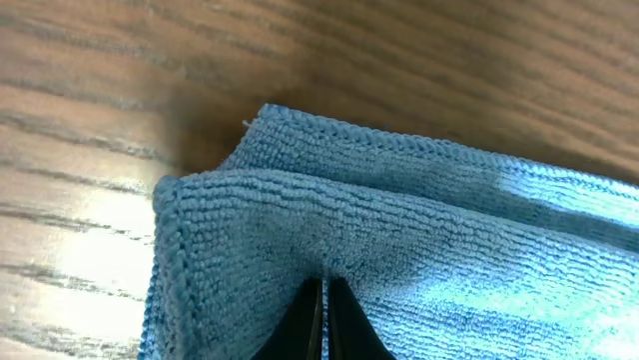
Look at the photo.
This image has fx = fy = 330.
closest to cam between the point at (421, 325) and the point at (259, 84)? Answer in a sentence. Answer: For the point at (421, 325) versus the point at (259, 84), closer to the camera is the point at (259, 84).
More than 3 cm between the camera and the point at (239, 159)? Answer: Yes
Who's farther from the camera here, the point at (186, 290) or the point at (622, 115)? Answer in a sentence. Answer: Checking the point at (186, 290) against the point at (622, 115), the farther from the camera turns out to be the point at (622, 115).
